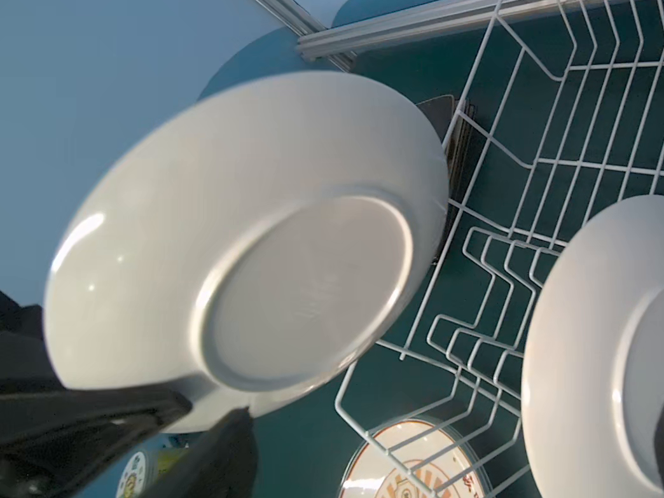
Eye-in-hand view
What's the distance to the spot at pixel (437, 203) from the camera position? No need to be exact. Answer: 221 millimeters.
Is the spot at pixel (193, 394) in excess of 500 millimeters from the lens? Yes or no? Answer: No.
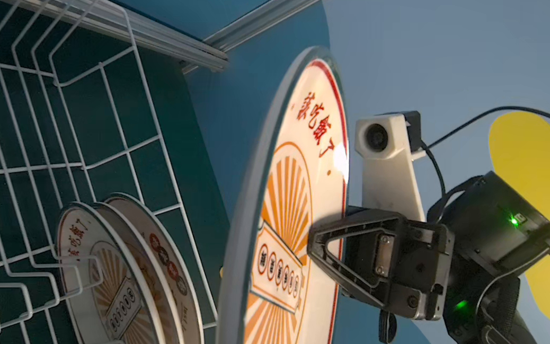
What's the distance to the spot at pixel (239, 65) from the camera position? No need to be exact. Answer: 782 millimeters.
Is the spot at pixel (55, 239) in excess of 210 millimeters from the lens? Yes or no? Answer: Yes.
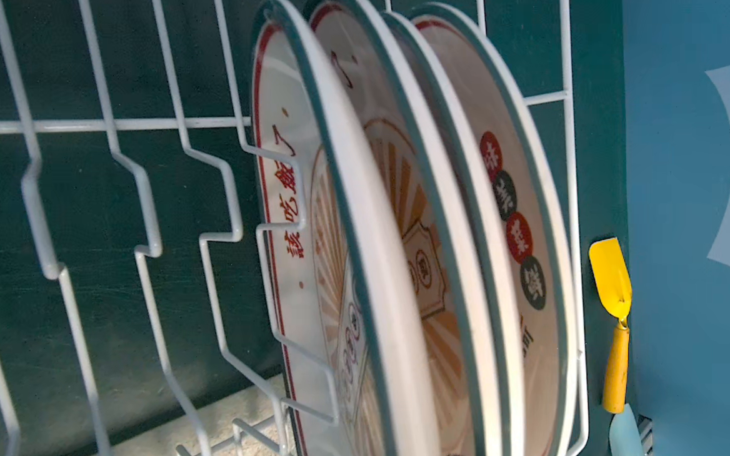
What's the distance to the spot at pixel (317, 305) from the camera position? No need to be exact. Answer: 207 millimeters.
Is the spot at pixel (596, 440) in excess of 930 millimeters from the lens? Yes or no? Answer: No.
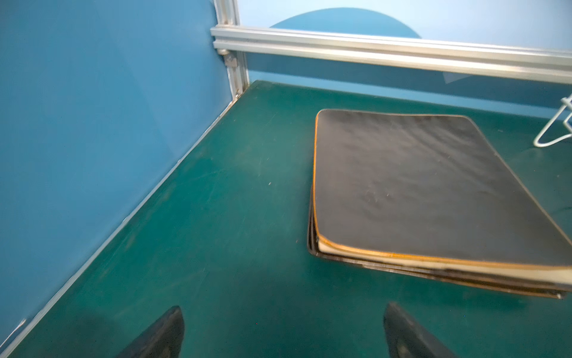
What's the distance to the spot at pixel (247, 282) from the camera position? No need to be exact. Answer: 184 millimeters.
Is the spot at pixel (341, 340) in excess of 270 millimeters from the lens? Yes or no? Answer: No.
